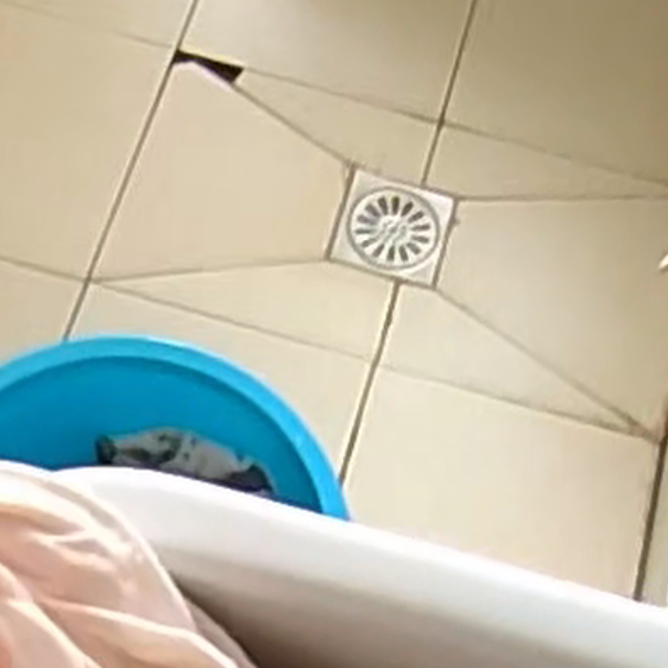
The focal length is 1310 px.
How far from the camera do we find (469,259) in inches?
53.89

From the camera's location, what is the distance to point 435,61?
4.806ft

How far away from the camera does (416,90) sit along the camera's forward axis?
4.725ft

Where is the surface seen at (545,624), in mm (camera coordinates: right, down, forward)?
(70, 96, 429)

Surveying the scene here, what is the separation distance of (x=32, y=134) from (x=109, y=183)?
10.2cm

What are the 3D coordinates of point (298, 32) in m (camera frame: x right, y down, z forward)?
(-0.039, -0.329, 1.458)

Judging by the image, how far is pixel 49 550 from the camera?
38.8 cm

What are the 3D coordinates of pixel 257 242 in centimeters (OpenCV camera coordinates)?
(-8.0, -9.6, 139.2)

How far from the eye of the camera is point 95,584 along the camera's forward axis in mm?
392

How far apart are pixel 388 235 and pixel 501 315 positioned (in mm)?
148

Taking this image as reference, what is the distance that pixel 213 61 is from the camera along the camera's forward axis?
1449 millimetres

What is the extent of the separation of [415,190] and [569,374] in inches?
10.09

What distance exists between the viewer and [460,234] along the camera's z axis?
4.517 feet

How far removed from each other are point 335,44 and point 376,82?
0.063 metres

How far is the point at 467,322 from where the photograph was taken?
4.404 ft

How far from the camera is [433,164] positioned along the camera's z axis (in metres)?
1.406
